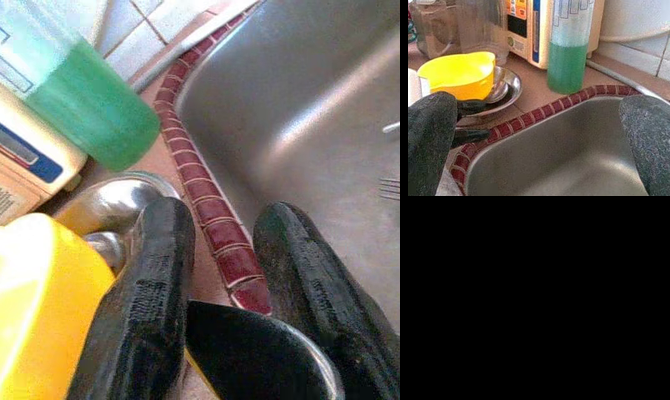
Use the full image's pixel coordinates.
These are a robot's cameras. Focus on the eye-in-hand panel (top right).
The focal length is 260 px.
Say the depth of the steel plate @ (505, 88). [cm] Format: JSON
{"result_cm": 38.2}
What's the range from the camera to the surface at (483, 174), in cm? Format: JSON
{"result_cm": 32.6}
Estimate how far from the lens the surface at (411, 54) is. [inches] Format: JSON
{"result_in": 20.7}
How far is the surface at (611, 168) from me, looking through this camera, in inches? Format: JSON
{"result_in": 18.5}
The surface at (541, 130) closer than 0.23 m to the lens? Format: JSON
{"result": false}
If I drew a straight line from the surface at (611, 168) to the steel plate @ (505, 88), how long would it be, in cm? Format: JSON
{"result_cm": 24.2}
